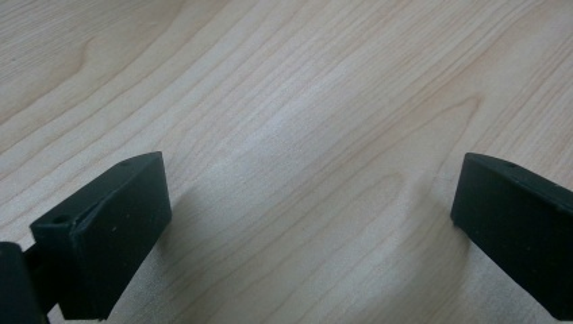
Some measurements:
the surface at (399, 62) z distance from camera: 15.7 cm.
camera range to the surface at (403, 128): 14.4 cm.
real distance the surface at (399, 62) to the surface at (202, 56): 10.6 cm.
3D dist the surface at (403, 128) to the surface at (25, 127): 18.7 cm.
the surface at (202, 56) distance to camera: 15.8 cm.
straight-line distance the surface at (543, 84) to the surface at (362, 181): 11.4 cm.
